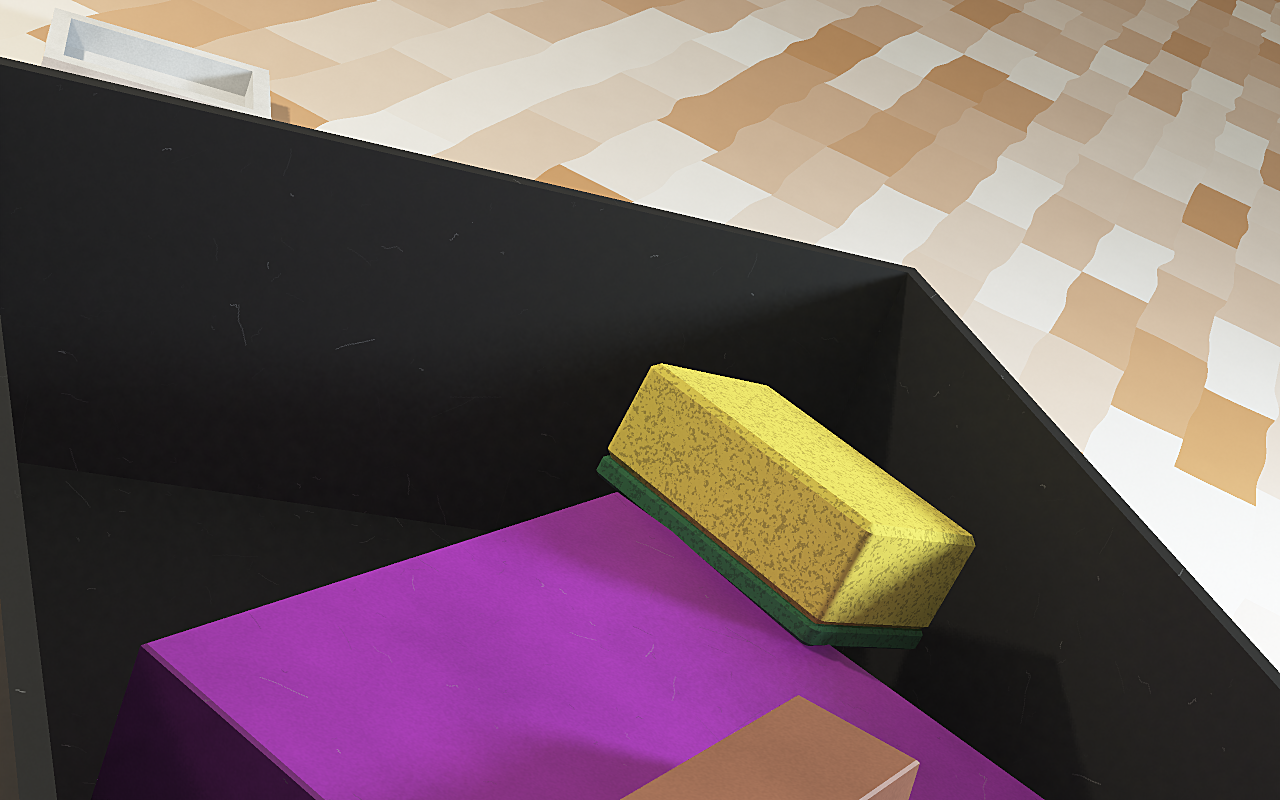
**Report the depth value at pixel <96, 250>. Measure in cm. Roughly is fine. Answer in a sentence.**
The range from the camera to pixel <96, 250> is 56cm.

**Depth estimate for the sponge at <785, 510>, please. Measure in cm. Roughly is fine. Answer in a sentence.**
The camera is separated from the sponge at <785, 510> by 52cm.

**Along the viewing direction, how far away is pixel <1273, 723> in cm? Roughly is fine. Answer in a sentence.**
From the viewpoint of this photo, pixel <1273, 723> is 48cm away.

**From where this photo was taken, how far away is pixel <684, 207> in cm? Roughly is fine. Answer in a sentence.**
From the viewpoint of this photo, pixel <684, 207> is 101cm away.

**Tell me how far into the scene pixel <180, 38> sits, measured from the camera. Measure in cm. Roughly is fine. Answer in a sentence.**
The estimated depth of pixel <180, 38> from the camera is 95cm.

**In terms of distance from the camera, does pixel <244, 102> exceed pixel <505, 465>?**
Yes.

